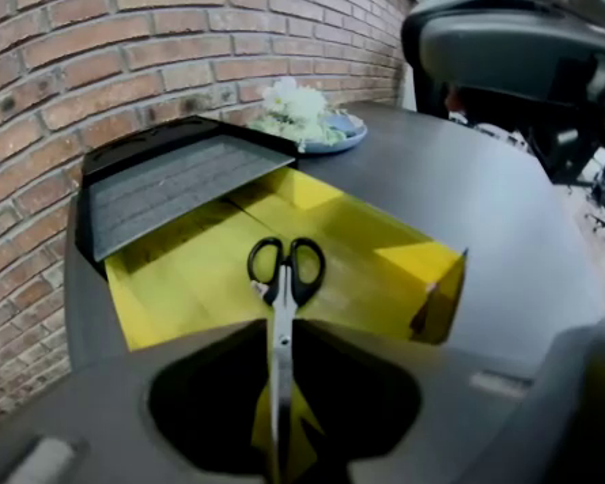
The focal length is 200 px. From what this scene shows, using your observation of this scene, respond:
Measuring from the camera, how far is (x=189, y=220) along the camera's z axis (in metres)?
0.21

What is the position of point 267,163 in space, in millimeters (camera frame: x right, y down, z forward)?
(-34, -79, 195)

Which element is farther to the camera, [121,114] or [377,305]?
[121,114]

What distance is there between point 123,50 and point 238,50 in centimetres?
26.5

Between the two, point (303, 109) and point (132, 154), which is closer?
point (132, 154)

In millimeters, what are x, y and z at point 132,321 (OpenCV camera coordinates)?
(-105, 54, 101)

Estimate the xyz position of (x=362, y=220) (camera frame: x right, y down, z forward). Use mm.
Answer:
(55, -19, 187)

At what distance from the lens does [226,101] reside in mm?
410

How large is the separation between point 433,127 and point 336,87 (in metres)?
0.39

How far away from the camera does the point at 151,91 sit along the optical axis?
0.903 ft

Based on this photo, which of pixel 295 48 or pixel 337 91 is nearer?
pixel 295 48

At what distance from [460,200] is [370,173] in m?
0.14

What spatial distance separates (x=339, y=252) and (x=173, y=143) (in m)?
0.24

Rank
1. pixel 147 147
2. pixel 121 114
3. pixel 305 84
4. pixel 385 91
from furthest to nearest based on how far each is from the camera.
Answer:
1. pixel 385 91
2. pixel 305 84
3. pixel 121 114
4. pixel 147 147

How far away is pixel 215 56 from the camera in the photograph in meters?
0.33

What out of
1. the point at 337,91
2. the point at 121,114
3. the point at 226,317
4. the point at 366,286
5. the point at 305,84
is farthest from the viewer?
the point at 337,91

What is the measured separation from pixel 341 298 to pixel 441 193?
0.811 feet

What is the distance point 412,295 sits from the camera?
16.6 cm

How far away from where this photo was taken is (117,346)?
0.371 ft

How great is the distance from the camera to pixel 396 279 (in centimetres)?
17.8

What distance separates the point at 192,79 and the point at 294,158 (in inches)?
14.27

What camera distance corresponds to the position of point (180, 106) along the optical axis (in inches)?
13.29

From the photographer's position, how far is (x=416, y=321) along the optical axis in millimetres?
151
